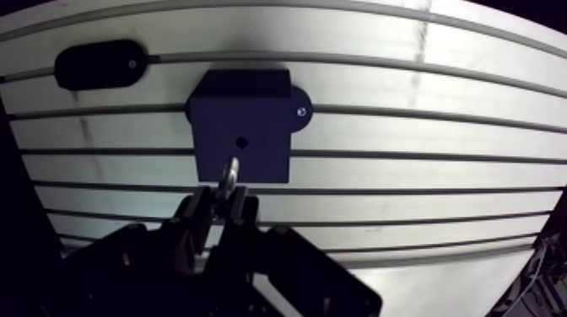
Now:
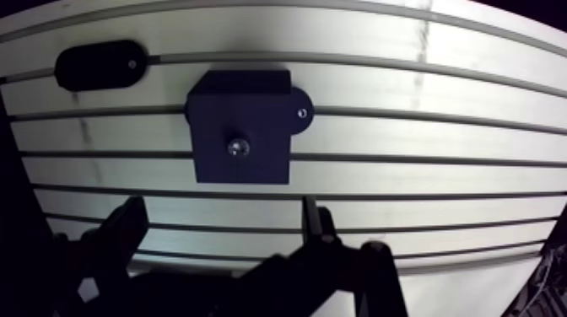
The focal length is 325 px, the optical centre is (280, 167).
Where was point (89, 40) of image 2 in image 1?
[89, 40]
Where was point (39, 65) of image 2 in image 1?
[38, 64]
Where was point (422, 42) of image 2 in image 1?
[420, 42]
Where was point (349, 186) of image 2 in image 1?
[347, 181]
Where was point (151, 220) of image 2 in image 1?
[152, 215]
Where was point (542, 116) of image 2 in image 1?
[538, 115]
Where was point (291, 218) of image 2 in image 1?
[289, 212]
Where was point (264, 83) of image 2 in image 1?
[264, 84]
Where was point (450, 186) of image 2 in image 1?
[446, 182]
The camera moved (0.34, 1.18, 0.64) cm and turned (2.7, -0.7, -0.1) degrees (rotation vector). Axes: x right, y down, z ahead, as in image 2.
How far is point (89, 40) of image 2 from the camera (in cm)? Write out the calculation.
In image 1: (89, 40)
Lens distortion: too large to triangulate
Estimated depth: about 25.6 cm
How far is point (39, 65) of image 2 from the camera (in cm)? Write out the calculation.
In image 1: (38, 64)
Lens distortion: too large to triangulate
Estimated depth: about 26.4 cm
